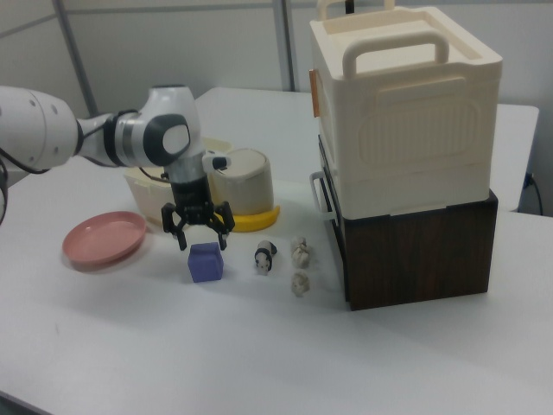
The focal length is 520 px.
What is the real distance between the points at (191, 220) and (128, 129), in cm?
25.5
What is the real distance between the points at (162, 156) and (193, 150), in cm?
9.8
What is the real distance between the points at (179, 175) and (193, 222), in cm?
12.2
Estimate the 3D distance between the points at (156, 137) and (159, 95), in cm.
9.6
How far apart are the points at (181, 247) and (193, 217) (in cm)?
8.2
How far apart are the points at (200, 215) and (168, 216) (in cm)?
7.8
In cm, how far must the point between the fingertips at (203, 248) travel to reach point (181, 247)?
4.6
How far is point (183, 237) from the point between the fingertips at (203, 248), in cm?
5.0
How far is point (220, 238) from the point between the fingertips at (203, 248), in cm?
5.9
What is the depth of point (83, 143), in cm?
89.7
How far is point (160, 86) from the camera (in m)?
0.949
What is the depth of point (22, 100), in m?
0.662
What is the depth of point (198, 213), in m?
1.057
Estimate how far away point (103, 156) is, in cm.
93.5
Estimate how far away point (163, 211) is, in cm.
108.4
